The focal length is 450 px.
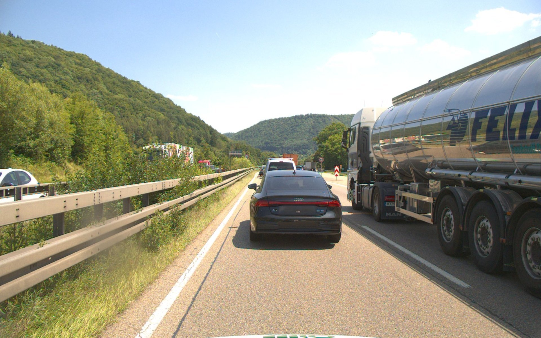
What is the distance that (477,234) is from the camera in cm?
712

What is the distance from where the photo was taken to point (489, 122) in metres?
7.00

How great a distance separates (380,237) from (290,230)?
2.48 metres

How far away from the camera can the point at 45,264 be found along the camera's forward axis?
4328mm

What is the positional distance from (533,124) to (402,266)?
263cm

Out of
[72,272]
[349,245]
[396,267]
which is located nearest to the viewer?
[72,272]

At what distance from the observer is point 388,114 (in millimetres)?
12888

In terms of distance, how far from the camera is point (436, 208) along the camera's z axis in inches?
397

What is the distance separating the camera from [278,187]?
27.8ft

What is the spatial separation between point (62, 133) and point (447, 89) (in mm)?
56357

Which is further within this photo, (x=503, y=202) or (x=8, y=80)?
(x=8, y=80)

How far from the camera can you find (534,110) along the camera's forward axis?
5.76 metres

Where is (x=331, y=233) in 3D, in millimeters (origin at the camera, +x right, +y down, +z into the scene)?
(1032, 1158, 8261)

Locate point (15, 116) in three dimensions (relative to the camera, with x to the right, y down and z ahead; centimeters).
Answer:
(-2639, -480, 4618)

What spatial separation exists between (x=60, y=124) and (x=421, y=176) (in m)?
54.4

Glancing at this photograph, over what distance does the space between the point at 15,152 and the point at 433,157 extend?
167 feet

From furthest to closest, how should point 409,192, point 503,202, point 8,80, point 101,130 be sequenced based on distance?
point 101,130
point 8,80
point 409,192
point 503,202

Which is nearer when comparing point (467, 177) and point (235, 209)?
point (467, 177)

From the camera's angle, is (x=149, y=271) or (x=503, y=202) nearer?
(x=149, y=271)

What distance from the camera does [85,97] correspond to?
69.5 meters

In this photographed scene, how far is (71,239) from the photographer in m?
4.71

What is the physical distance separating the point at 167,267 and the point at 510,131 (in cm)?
528

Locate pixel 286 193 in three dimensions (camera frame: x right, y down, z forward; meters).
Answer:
(0.20, 0.48, 8.29)
